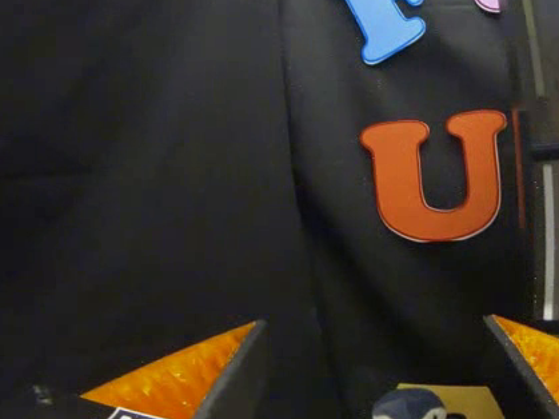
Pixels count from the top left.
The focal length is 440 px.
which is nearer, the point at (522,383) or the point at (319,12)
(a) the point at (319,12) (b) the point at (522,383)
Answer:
b
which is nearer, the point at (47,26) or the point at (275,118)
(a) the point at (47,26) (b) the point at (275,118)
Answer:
a
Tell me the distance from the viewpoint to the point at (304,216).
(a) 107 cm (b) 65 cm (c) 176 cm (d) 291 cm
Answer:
a
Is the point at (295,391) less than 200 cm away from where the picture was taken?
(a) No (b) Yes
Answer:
b
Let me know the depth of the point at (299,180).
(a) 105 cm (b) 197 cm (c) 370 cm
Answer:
a
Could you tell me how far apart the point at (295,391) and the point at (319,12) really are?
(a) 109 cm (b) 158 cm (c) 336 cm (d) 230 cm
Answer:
a
